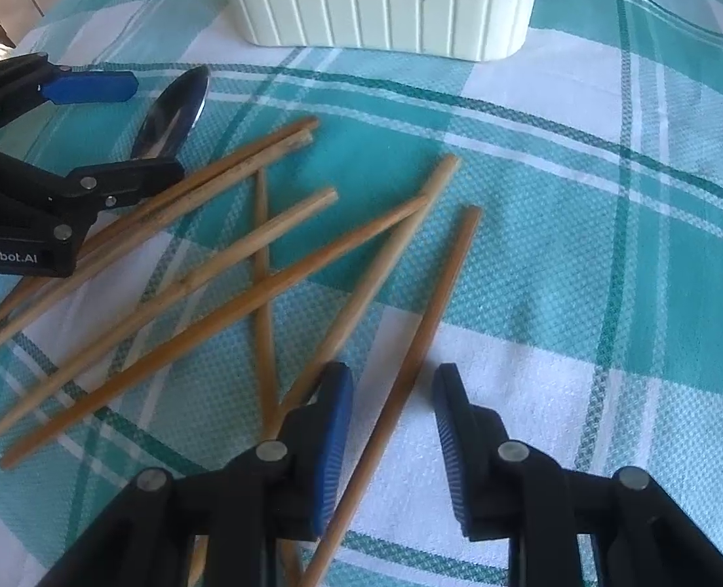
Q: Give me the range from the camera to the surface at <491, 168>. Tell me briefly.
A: 145 millimetres.
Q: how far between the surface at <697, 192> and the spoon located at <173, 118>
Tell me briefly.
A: Just about 235 millimetres.
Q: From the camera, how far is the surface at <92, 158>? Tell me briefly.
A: Roughly 177 millimetres.
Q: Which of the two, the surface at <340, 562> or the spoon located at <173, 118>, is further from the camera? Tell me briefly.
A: The spoon located at <173, 118> is the more distant one.
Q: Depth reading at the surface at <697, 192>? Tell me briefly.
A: Around 130 millimetres.
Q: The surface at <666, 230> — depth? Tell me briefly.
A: 128 millimetres or so.
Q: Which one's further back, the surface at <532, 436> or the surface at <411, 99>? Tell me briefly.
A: I'd go with the surface at <411, 99>.
